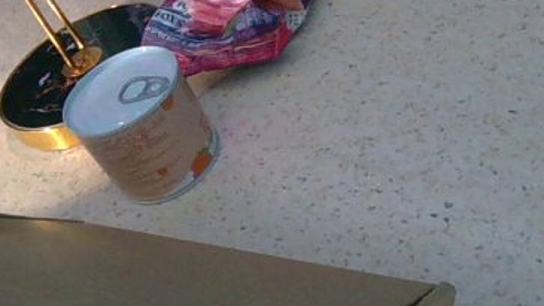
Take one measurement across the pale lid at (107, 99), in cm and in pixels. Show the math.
Real size ≈ 7.3 cm
Opposite edges: (68, 126), (174, 55)
Apparent size = √((174 - 68)² + (126 - 55)²) = 128 px
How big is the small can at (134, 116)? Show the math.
Real size ≈ 9.4 cm
Opposite edges: (105, 62), (176, 194)
Apparent size = √((176 - 105)² + (194 - 62)²) = 150 px
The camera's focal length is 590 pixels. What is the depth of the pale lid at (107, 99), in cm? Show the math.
Depth = focal length · real size / apparent size = 590 · 7.3 / 128 = 33.6 cm
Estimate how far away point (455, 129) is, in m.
0.319
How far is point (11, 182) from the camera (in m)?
0.431
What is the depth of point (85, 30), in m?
0.498
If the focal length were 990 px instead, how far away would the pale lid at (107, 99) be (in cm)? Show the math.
Depth = focal length · real size / apparent size = 990 · 7.3 / 128 = 56.5 cm
